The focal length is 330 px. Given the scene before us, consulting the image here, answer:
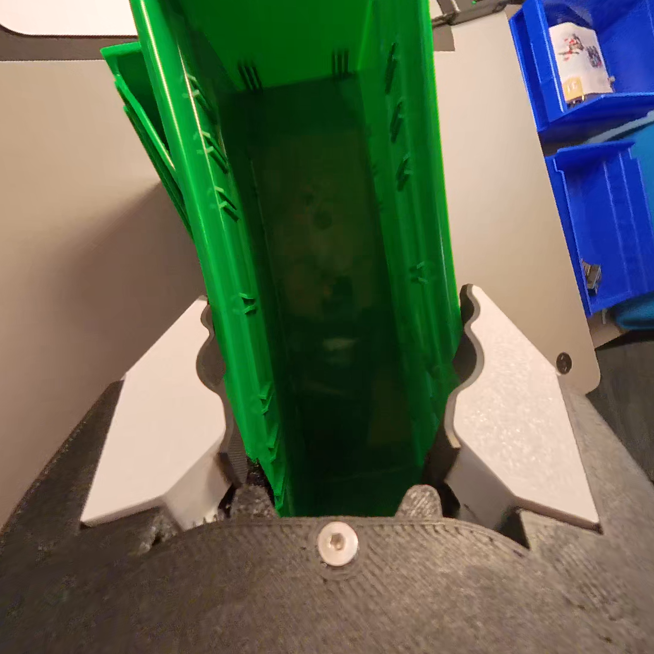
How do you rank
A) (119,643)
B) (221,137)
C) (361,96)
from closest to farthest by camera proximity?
(119,643) → (221,137) → (361,96)

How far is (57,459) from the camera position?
0.069 meters

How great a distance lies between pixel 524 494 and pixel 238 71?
24.0 cm

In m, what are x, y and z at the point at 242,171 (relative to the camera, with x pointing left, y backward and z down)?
(0.048, -0.191, -0.090)

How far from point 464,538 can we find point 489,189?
546 millimetres

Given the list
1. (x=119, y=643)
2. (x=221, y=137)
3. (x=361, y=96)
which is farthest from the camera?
(x=361, y=96)

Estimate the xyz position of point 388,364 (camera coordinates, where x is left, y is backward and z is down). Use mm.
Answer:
(-42, -220, 25)

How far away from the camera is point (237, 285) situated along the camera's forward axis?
0.146m

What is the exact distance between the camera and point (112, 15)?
33.7 centimetres

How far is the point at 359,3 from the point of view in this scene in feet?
0.527

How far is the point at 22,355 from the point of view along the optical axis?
311 mm

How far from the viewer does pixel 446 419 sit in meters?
0.074

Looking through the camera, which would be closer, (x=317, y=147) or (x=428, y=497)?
(x=428, y=497)

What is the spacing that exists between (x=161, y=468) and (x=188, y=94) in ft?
0.460

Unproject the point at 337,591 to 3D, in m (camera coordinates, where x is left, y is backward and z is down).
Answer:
(-0.002, -0.046, 0.036)

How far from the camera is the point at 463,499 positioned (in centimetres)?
6.9

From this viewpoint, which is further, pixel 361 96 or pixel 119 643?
pixel 361 96

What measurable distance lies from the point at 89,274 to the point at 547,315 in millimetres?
610

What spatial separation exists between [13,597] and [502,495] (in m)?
0.078

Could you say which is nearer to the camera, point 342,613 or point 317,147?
point 342,613

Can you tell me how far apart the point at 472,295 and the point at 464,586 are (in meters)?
0.091

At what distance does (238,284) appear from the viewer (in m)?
0.147

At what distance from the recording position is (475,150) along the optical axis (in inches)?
19.00
